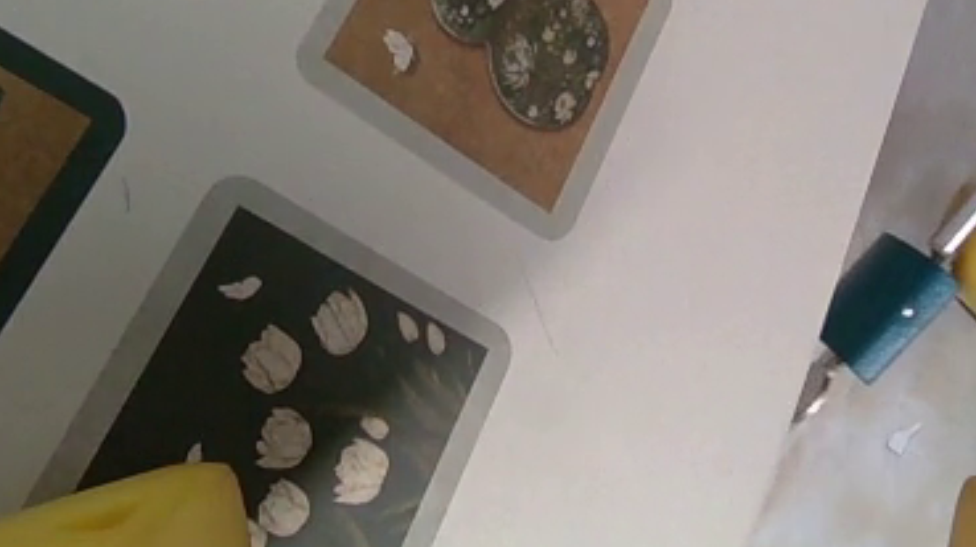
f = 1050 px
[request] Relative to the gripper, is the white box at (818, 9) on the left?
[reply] no
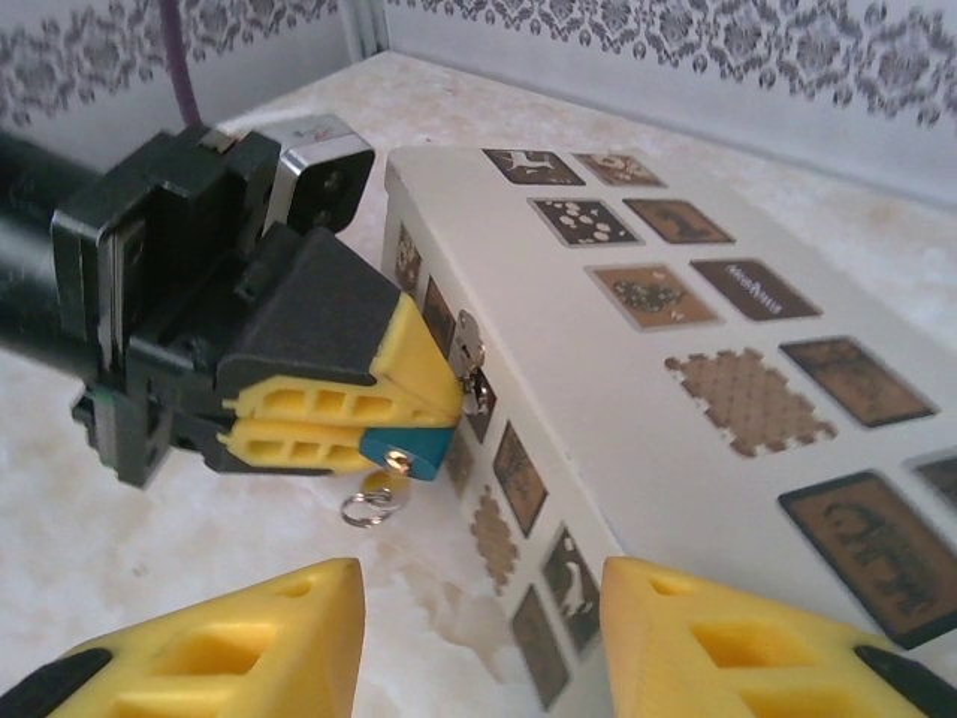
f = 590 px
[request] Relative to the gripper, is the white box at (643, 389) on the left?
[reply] no
